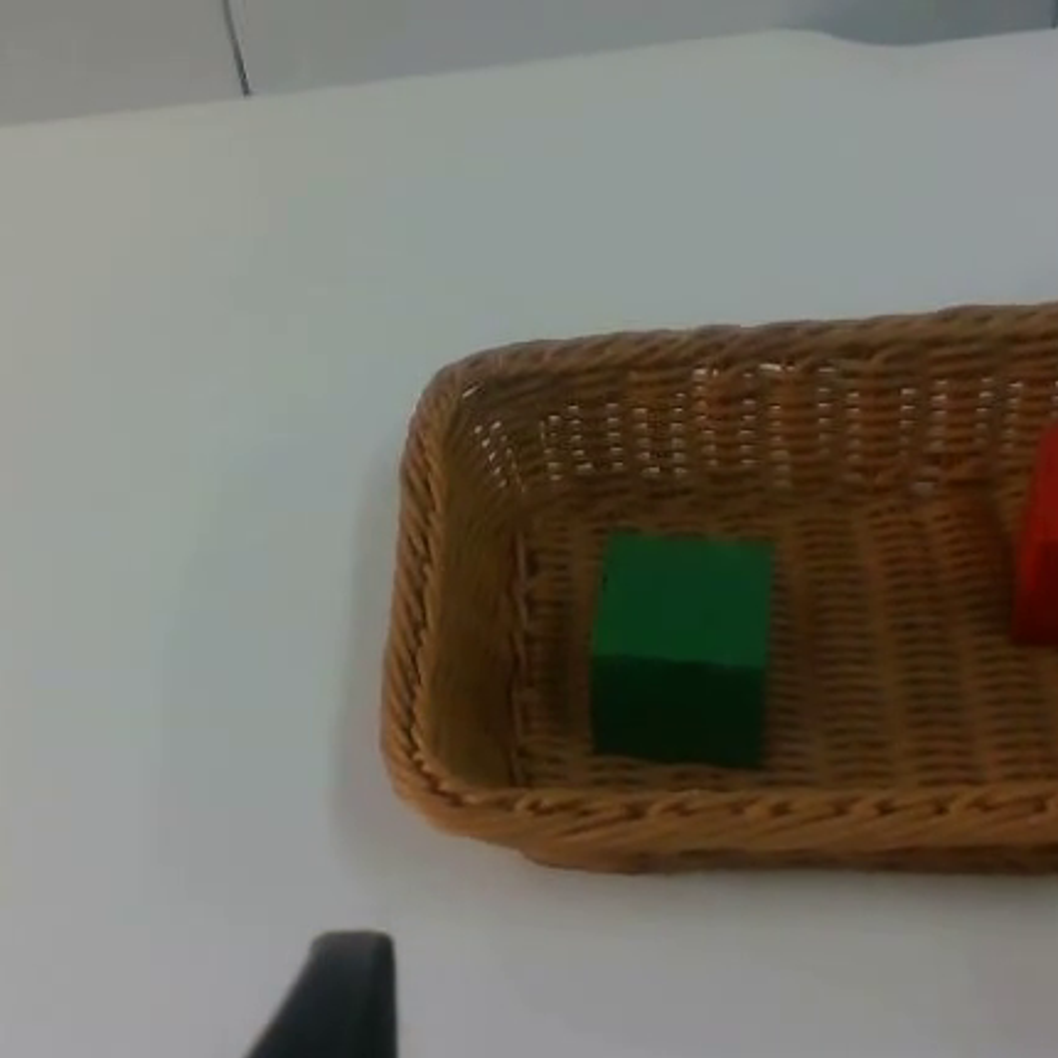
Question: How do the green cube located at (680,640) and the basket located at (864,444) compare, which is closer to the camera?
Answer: the green cube

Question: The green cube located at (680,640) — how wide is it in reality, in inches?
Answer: 1.9 in

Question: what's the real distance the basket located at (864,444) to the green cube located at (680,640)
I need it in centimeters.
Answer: 13.1 cm

